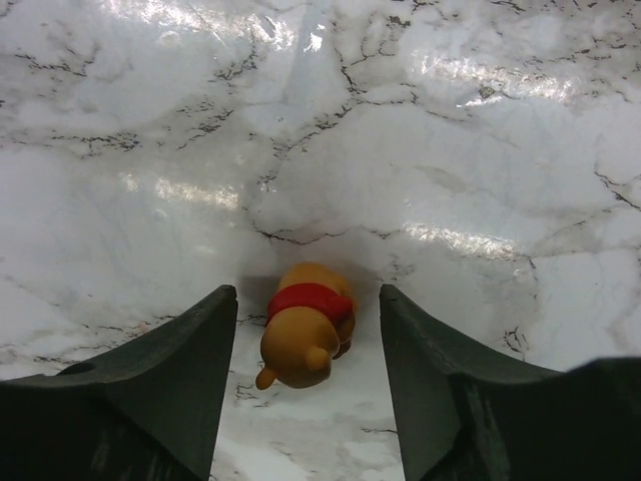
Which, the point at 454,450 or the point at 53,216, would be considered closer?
the point at 454,450

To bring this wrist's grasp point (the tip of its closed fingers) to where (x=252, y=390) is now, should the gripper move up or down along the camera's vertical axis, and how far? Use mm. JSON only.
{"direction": "down", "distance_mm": 47}

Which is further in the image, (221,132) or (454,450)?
(221,132)

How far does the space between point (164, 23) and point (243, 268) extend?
8.8 cm

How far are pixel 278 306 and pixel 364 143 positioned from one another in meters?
0.063

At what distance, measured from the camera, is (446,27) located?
12.5 centimetres

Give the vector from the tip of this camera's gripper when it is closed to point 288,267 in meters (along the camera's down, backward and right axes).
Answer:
(-0.010, -0.006, -0.007)

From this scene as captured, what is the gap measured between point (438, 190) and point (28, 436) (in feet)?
0.428

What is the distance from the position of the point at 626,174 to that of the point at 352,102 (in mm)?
102

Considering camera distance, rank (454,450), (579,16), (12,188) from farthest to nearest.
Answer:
(12,188), (579,16), (454,450)

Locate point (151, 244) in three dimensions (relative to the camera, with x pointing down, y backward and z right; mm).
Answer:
(1, -153, -67)

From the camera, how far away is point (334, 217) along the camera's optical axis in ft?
0.485

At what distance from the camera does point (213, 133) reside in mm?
138

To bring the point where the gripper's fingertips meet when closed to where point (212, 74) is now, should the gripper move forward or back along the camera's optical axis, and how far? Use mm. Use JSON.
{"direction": "back", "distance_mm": 18}

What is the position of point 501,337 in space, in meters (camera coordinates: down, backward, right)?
(0.040, -0.165, 0.075)

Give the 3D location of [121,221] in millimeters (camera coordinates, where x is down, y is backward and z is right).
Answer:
(-8, -150, -77)

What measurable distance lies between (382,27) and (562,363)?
15.4cm

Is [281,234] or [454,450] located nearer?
[454,450]

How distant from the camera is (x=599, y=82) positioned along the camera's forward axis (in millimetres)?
129

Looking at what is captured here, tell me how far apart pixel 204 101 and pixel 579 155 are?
0.435ft

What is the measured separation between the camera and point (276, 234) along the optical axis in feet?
0.494

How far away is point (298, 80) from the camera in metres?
0.131

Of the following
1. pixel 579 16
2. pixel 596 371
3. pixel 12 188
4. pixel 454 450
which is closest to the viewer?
pixel 596 371

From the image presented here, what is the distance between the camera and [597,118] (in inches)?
5.25

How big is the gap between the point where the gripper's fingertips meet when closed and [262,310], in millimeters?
24

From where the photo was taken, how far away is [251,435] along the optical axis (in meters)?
0.187

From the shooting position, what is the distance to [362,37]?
4.97 inches
